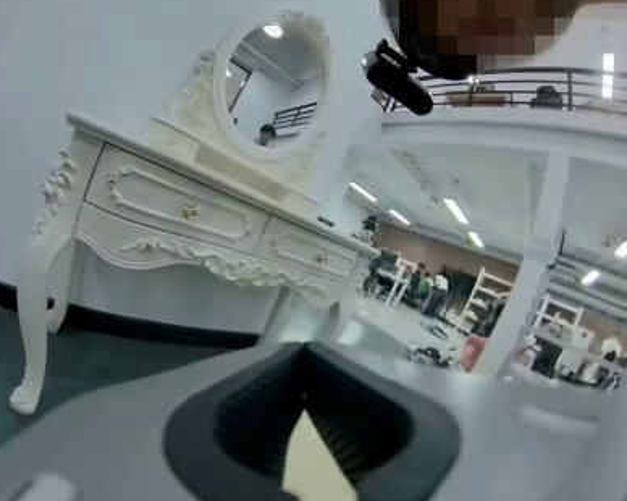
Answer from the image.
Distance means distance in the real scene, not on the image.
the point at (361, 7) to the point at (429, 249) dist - 254.4 inches.
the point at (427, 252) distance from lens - 258.4 inches.
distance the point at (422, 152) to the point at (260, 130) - 131.3 inches.
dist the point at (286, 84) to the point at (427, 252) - 258.8 inches.
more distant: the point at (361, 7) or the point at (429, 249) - The point at (429, 249).
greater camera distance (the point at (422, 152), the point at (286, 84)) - The point at (422, 152).
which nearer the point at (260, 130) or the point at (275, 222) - The point at (275, 222).
